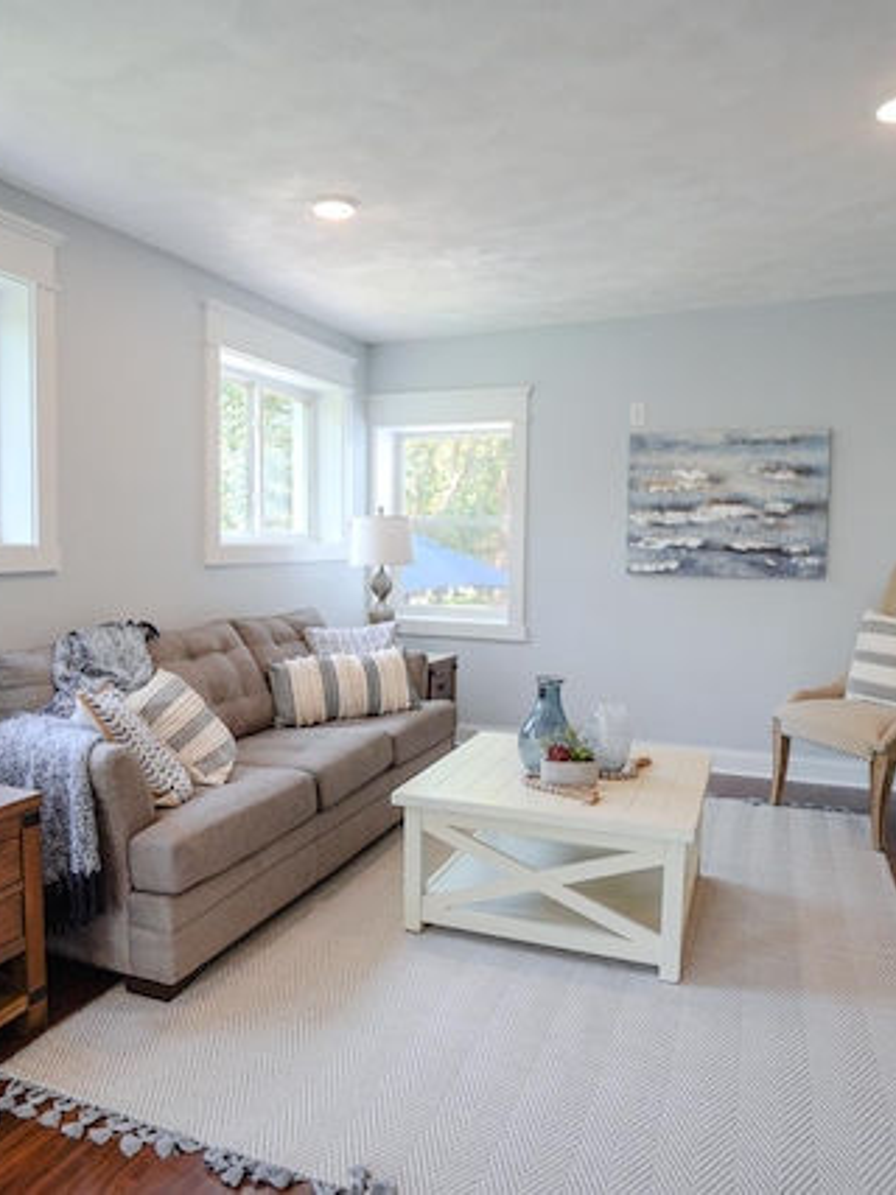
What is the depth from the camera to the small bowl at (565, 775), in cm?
265.4
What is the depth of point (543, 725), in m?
2.822
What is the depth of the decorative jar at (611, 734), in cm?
283.4
